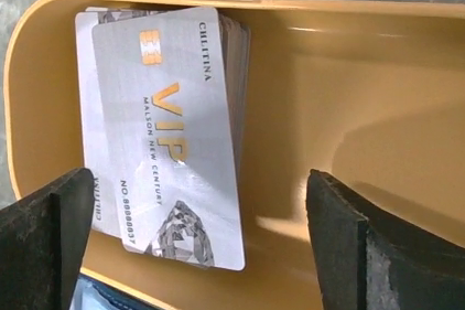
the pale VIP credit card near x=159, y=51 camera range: 16 cm
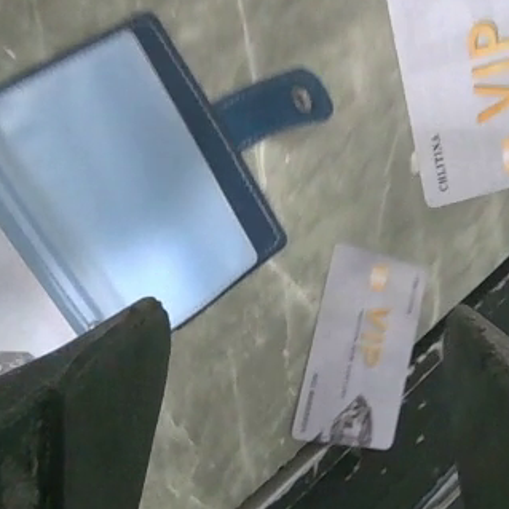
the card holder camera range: 23 cm
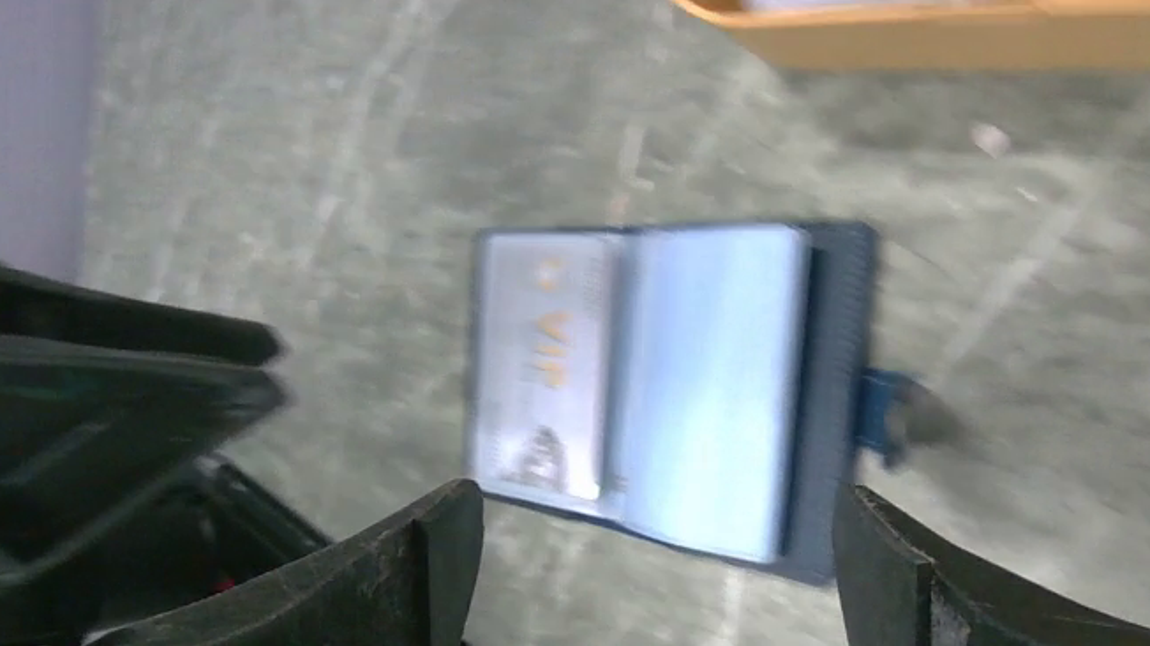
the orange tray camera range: 16 cm
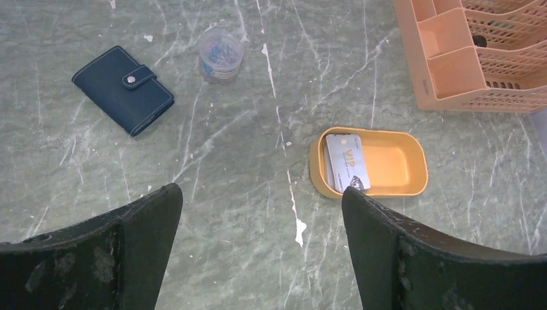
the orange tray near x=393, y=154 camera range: 48 cm
